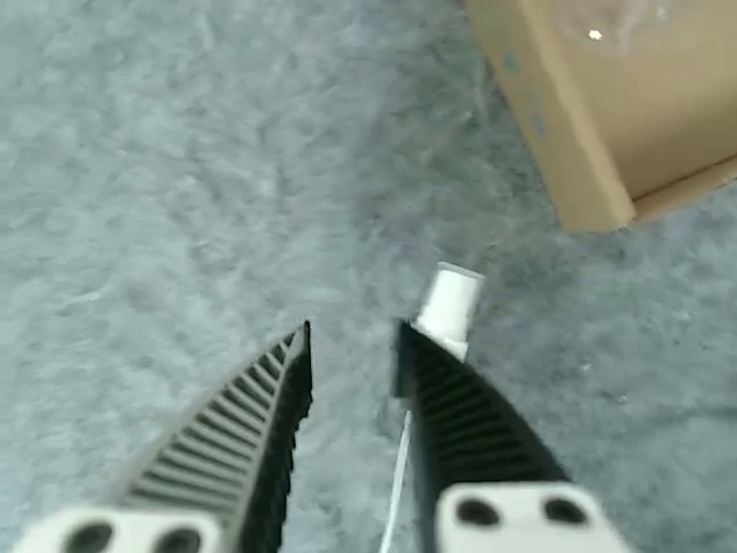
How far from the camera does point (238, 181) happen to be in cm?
19.7

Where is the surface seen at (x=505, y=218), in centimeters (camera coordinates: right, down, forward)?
(4.9, -2.1, 18.7)

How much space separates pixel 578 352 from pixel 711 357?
0.146ft

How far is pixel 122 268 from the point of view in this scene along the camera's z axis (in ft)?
0.67

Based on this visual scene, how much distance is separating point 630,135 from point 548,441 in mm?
112

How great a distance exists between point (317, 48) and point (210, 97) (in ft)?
0.14

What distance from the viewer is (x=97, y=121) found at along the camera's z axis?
201 millimetres

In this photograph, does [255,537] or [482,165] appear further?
[482,165]

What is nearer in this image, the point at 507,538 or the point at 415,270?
the point at 507,538

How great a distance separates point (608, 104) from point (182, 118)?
6.05 inches

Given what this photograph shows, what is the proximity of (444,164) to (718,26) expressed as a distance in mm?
104

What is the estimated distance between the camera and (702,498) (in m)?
0.18

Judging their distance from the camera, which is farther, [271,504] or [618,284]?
[618,284]

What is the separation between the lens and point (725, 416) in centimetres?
18.2

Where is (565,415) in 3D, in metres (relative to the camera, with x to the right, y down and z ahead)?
(0.070, 0.049, 0.188)

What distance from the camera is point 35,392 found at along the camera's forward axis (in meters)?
0.21

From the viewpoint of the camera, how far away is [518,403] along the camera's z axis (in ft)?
0.62

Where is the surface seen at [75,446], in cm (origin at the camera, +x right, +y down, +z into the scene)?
(-11.6, 6.7, 20.9)

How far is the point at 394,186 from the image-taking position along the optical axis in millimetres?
191

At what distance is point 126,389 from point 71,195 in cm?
7.8

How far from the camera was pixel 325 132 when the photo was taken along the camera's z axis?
19.2 centimetres
